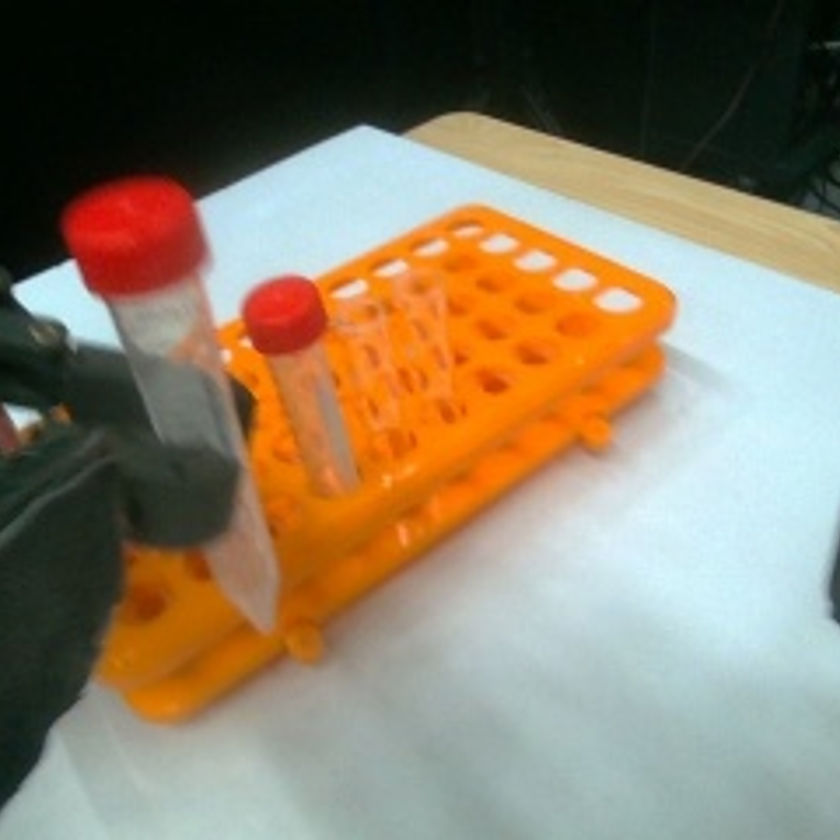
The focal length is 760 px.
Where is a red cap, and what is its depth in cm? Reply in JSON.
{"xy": [127, 225], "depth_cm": 11.9}
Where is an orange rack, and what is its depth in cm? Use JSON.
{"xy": [519, 355], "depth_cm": 28.2}
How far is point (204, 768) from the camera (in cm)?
23.0
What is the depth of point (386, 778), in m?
0.221
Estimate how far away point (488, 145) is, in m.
0.570
